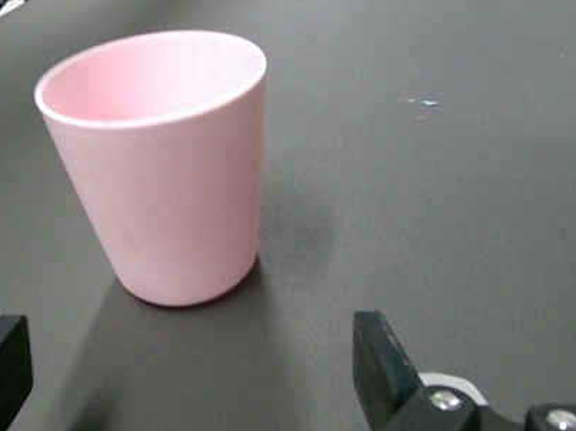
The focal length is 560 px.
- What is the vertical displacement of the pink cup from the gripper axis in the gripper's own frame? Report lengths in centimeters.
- 4.5 centimetres up
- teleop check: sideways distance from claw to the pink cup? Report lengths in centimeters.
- 0.5 centimetres left
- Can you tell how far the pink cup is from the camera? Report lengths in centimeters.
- 17.0 centimetres
